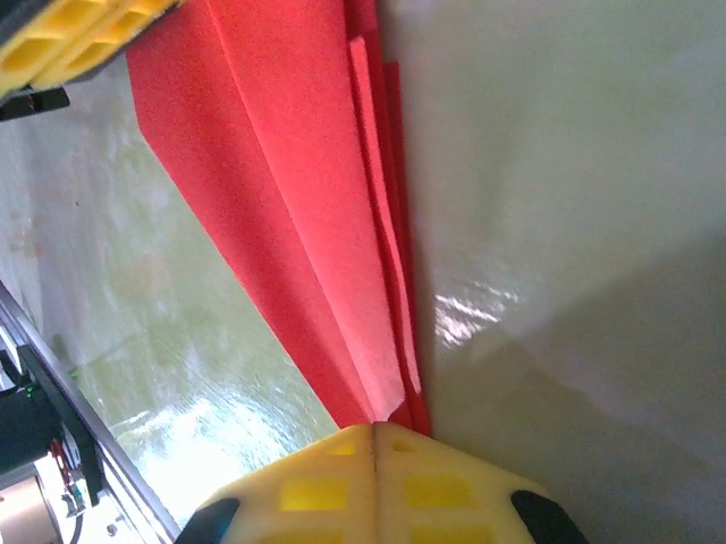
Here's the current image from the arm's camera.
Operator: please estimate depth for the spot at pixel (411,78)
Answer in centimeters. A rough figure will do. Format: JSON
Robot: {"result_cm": 7}
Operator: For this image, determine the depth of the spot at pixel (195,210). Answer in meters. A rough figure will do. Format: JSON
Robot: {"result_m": 0.13}
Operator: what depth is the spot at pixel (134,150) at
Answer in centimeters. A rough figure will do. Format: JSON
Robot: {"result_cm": 15}
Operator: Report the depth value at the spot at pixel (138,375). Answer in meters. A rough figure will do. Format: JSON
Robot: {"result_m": 0.21}
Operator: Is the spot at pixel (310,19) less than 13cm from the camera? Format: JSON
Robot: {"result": true}
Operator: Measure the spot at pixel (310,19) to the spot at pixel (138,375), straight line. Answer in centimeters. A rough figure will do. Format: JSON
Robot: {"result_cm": 19}
